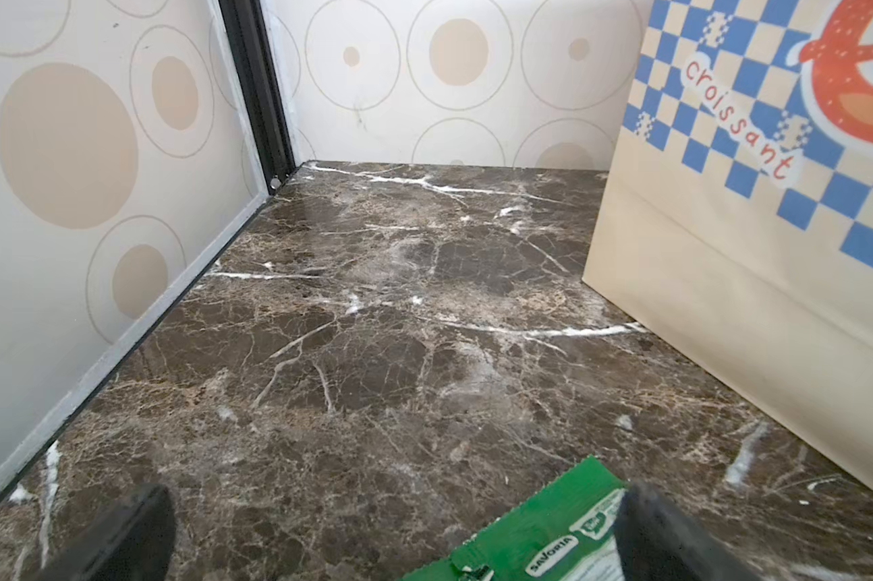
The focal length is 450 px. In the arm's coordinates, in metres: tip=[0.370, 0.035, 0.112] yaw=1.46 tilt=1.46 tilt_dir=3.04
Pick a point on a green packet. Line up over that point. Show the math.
Green packet: at (517, 576)
Going straight down, the gripper lands: below the image
Gap right in the image ≈ 0.036 m
Gap up in the image ≈ 0.022 m
Image right, in the arm's axes = (cos(yaw), sin(yaw)) = (cos(1.46), sin(1.46)) = (0.111, 0.994)
Image up, in the arm's axes = (-sin(yaw), cos(yaw)) = (-0.994, 0.111)
Move = gap right × image right + gap up × image up = 0.036 × (0.111, 0.994) + 0.022 × (-0.994, 0.111) = (-0.018, 0.038) m
Target = tip + move = (0.370, 0.035) + (-0.018, 0.038) = (0.352, 0.073) m
Length of the move = √((-0.018)² + 0.038²) = 0.042 m
Lined up already (within 0.02 m)? 0.042 ≥ 0.02, so no
